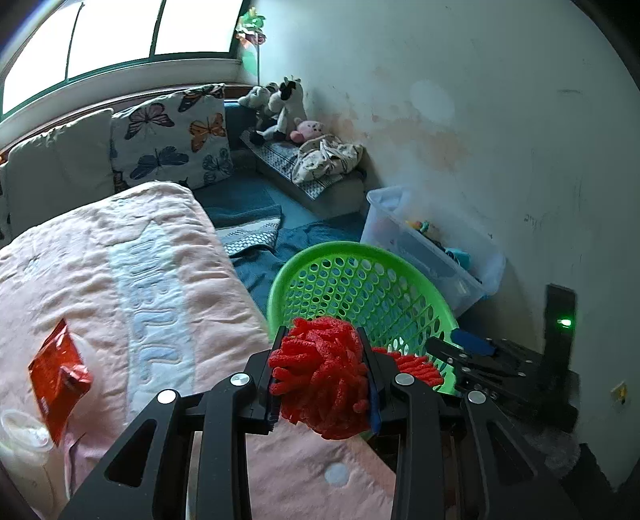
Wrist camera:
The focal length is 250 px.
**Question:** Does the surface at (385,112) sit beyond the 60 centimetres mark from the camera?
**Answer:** Yes

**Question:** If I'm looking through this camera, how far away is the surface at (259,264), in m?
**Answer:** About 0.720 metres

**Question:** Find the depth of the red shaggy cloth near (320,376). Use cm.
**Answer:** About 7.7 centimetres

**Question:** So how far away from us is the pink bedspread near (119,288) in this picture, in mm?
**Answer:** About 230 millimetres

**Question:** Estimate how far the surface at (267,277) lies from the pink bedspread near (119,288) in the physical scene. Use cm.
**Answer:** About 47.6 centimetres

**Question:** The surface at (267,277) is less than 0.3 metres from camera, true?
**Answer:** No

